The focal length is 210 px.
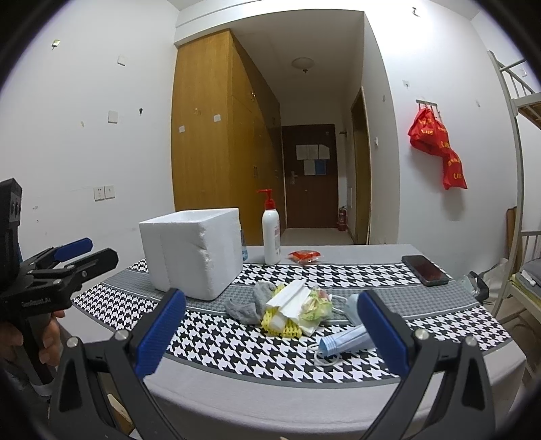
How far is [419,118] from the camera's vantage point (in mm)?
1008

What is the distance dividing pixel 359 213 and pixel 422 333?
3.017 m

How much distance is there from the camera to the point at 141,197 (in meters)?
1.352

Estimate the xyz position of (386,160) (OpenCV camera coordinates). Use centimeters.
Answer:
(94.7, -57.0, 143.4)

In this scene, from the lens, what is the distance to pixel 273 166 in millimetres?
3168

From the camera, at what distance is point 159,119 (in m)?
1.429

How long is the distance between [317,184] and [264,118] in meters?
1.764

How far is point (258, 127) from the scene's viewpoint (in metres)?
2.308

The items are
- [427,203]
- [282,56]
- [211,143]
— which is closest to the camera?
[427,203]

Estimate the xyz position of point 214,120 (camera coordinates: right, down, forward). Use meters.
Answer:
(-0.465, -0.911, 1.507)

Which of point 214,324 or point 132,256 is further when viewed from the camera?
point 132,256

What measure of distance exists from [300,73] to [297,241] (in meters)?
2.635

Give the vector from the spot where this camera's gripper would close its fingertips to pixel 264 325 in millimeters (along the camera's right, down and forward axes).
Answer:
(-10, 104, 156)

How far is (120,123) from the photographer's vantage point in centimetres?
103.3

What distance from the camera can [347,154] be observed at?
10.706 ft

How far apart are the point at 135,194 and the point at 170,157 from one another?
1.820ft

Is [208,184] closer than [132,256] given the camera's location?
No

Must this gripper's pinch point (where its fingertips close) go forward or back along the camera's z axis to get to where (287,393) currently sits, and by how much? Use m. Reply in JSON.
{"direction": "forward", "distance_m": 0.051}

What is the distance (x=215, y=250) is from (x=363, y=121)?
2584 mm

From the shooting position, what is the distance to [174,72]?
1444mm

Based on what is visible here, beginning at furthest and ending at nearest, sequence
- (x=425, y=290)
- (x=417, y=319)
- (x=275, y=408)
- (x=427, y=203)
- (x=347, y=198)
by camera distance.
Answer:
(x=347, y=198) > (x=427, y=203) > (x=425, y=290) > (x=417, y=319) > (x=275, y=408)

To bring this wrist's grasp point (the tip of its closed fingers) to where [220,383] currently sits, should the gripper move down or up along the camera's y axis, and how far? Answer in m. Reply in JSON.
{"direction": "down", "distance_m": 0.149}

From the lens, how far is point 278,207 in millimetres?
3501

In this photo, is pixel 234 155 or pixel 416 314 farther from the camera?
pixel 234 155

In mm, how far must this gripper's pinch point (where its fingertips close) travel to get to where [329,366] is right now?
176

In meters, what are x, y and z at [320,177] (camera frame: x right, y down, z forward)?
(0.964, -1.030, 3.849)

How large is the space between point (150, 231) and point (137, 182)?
1241mm
